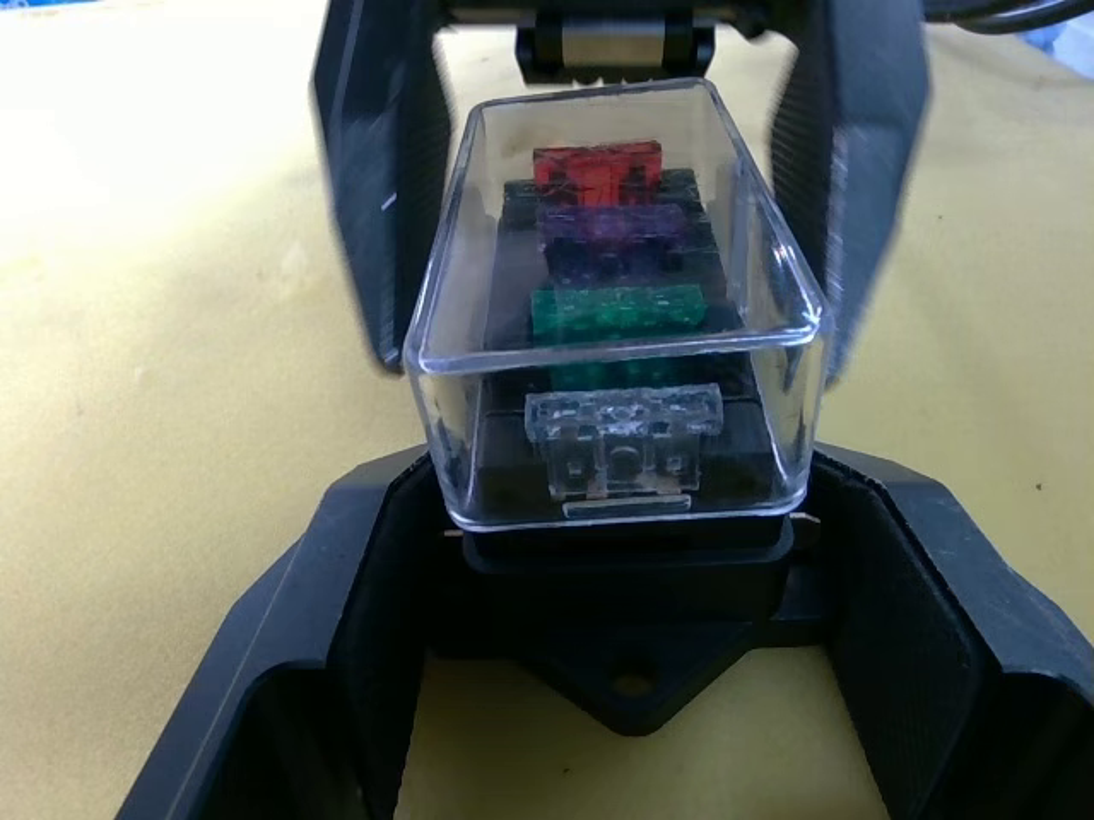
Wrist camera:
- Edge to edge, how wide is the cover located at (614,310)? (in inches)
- 1.6 in.
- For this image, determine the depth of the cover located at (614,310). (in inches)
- 2.8 in.
